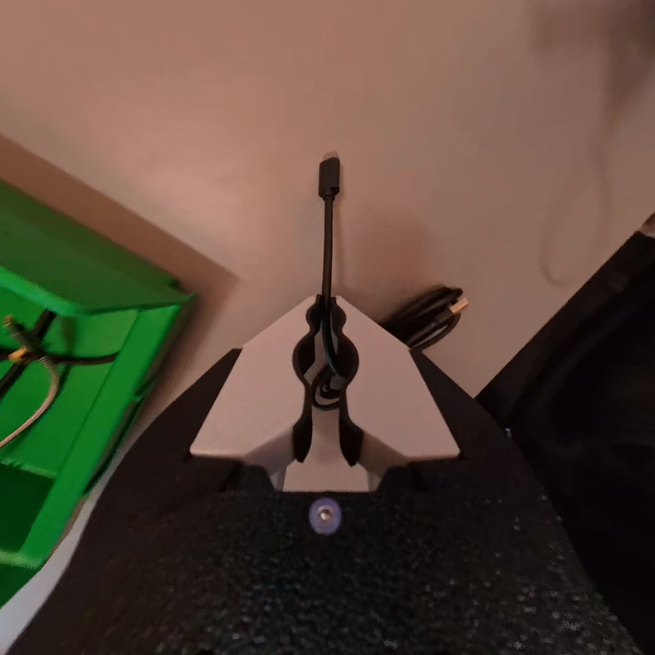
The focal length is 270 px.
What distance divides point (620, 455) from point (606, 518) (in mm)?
69

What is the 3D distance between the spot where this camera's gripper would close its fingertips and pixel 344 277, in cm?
4.3

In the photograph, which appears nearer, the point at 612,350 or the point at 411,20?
the point at 411,20

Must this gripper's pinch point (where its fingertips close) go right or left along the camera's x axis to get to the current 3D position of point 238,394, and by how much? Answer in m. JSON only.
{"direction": "left", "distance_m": 0.026}

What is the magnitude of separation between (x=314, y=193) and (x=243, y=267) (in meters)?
0.07

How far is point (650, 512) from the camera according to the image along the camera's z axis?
24.1cm

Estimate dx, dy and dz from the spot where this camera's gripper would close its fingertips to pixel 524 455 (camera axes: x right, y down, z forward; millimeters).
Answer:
(224, 161, 160)

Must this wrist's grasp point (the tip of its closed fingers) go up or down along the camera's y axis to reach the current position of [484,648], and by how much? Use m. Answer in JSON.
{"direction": "down", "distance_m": 0.058}

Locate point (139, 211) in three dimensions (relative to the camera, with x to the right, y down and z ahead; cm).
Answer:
(-11.0, -6.8, 16.1)

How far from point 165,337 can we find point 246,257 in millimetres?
69

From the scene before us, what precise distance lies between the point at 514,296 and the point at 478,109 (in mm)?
127

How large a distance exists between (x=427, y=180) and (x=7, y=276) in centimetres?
19.8

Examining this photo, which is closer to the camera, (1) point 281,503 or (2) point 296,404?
(1) point 281,503

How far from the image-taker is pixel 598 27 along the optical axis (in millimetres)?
158

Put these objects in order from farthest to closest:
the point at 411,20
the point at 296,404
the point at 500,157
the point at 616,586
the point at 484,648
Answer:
the point at 616,586 → the point at 500,157 → the point at 411,20 → the point at 296,404 → the point at 484,648

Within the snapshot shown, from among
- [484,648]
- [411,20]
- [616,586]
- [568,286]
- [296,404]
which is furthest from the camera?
[616,586]

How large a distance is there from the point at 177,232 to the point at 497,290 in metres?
0.23

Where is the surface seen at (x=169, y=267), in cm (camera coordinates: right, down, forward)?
(-10.0, -3.8, 17.3)

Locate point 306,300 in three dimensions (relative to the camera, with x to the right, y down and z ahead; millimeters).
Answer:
(-10, -12, 127)

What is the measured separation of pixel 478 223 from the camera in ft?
0.62

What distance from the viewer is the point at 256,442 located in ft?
0.22

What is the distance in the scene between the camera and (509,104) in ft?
0.54

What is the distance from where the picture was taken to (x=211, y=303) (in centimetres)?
18.4

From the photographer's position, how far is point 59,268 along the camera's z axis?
3.71 inches

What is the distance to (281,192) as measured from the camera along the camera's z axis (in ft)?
0.55

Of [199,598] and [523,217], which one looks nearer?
[199,598]

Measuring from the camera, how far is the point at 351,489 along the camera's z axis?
0.26 m
